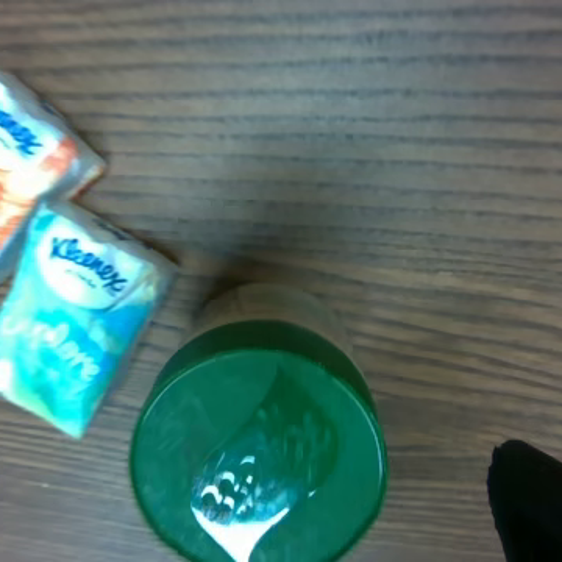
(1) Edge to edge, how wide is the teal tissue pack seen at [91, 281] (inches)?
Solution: That'd be about 1.8 in.
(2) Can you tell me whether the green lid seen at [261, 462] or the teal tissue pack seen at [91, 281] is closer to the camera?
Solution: The green lid is nearer the lens.
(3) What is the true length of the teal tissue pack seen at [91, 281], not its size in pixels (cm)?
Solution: Best guess, 7.6 cm.
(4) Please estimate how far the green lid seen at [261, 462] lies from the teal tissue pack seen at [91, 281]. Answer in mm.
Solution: ~89 mm
